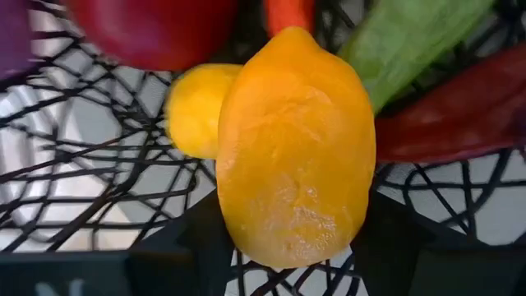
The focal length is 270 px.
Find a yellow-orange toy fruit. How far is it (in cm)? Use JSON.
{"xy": [292, 156], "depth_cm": 6.8}
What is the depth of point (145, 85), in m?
0.18
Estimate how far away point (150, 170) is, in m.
0.20
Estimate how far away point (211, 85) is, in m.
0.12
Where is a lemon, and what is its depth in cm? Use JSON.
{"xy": [193, 107], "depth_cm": 12.3}
